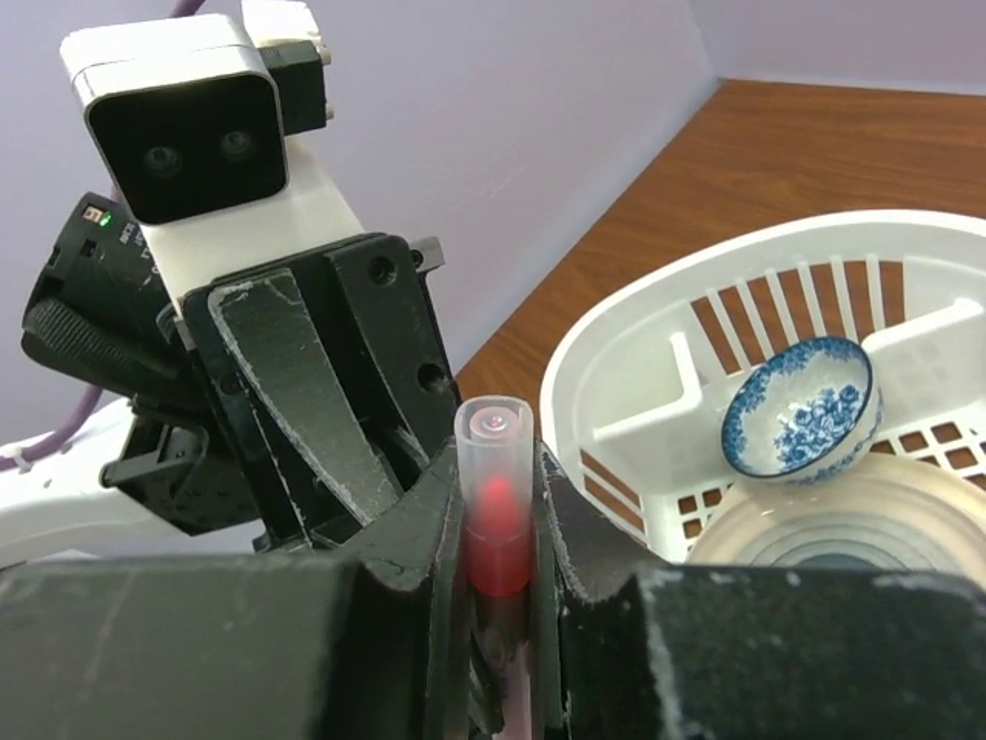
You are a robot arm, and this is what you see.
1. Is the plate at pixel (898,512) neither left of the centre nor in the exact middle of the photo?
yes
2. For a person standing where the camera is and facing the same way, which hand, left or right, is nearer to the plate at pixel (898,512)?
right
